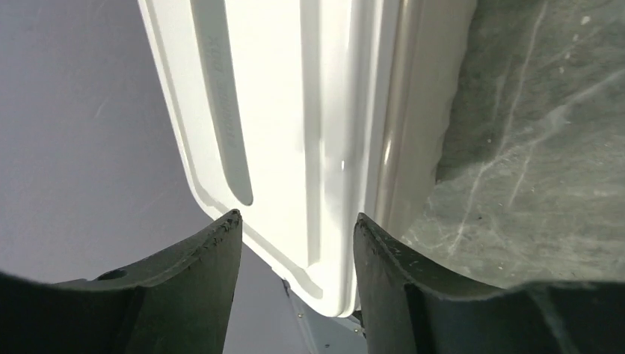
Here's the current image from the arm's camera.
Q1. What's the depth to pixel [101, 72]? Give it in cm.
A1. 38.9 cm

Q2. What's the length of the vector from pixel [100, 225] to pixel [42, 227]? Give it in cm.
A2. 5.7 cm

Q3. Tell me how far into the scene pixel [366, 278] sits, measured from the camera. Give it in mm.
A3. 112 mm

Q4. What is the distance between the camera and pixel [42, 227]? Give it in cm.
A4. 36.5 cm

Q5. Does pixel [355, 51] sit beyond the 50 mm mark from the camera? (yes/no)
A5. yes

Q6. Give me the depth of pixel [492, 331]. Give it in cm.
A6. 4.2 cm

